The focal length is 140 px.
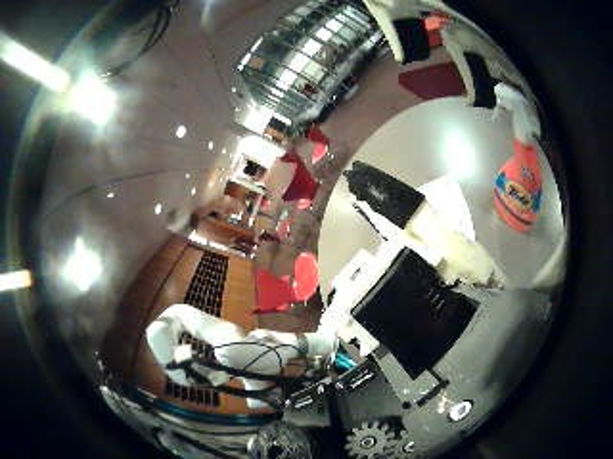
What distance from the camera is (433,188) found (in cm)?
31.0

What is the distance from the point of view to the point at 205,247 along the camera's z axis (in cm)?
404.9

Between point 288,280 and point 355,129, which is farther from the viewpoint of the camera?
point 355,129

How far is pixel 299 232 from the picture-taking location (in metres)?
2.635

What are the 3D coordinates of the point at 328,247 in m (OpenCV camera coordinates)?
(0.103, 0.097, 0.640)

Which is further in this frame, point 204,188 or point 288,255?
point 204,188

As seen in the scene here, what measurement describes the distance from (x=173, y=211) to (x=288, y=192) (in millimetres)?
3846

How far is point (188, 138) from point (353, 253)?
401.2 centimetres

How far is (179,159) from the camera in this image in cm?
250.4

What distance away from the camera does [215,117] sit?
9.629 ft

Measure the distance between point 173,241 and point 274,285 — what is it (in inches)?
164.05

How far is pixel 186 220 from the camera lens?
4221mm

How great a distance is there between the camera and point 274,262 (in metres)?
3.167

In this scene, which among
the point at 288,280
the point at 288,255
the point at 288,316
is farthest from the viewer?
the point at 288,255

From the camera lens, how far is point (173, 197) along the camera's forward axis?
295.1 centimetres

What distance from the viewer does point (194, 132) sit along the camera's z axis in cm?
251.8

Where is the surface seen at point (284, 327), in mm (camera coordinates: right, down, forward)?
(-325, 1612, 2009)

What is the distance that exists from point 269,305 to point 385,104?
2.982m

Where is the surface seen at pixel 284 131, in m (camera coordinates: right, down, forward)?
(-0.803, -3.692, 5.067)

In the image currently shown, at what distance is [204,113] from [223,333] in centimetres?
415.6

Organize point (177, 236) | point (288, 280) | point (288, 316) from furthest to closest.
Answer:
point (177, 236)
point (288, 316)
point (288, 280)

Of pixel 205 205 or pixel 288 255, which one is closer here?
pixel 288 255

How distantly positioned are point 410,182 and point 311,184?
1.336 m
